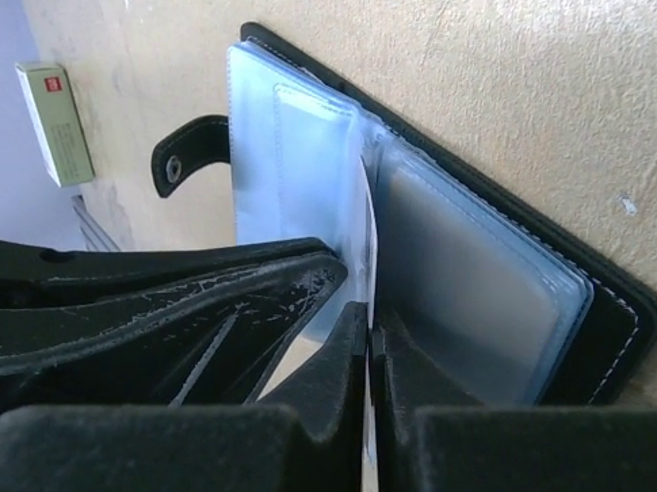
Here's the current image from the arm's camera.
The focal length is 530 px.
Which is closest to the camera between the surface at (621, 198) and the surface at (271, 296)? -> The surface at (621, 198) is closer to the camera.
What's the range from the camera to the surface at (214, 128)? No need to be exact. -> It's 0.20 meters away.
Estimate how far from the lens the surface at (309, 282) is. No need to be exact. -> Roughly 0.16 meters from the viewpoint.
In terms of distance to the camera, which is greater: the surface at (20, 361) or the surface at (569, 324)? -> I'd go with the surface at (20, 361).
What's the camera's distance to the surface at (484, 73)? No need to be exact. -> Somewhere near 0.11 meters.
Say how far the surface at (621, 198) is from the surface at (484, 73). No need to be exact. -> My estimate is 0.04 meters.
